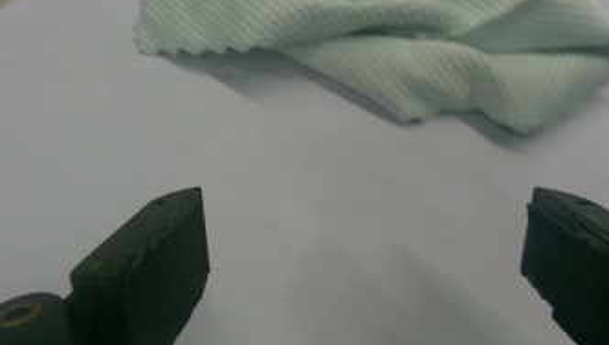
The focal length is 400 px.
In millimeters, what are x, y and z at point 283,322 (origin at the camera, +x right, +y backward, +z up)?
(-6, -120, -45)

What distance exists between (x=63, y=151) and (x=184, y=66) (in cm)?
5.9

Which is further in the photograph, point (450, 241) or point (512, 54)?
point (512, 54)

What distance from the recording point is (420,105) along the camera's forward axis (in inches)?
6.16

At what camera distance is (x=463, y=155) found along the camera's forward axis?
148 millimetres

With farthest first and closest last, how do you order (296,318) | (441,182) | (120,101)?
(120,101) → (441,182) → (296,318)

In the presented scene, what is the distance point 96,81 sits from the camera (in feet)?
0.583

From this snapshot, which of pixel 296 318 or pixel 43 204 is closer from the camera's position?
pixel 296 318

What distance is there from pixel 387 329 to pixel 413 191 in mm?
49

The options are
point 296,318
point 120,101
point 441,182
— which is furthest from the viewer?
point 120,101

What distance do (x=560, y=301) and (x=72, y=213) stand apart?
5.89 inches

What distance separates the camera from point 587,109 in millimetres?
156

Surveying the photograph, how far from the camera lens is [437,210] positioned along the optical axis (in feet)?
0.447

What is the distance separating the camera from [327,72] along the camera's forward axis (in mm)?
168

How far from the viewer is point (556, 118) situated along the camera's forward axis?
5.97 inches

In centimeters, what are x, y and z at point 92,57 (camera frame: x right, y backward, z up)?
(-9.4, -18.5, 5.1)

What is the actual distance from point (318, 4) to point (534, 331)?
0.137 m

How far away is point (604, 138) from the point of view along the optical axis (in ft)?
0.485

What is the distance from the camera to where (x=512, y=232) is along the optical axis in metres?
0.130

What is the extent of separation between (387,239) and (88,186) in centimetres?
10.9

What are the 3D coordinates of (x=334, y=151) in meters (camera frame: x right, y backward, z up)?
(0.012, -0.152, 0.008)

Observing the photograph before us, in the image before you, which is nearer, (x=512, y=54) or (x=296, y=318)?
(x=296, y=318)

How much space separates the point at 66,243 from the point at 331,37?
0.124 metres
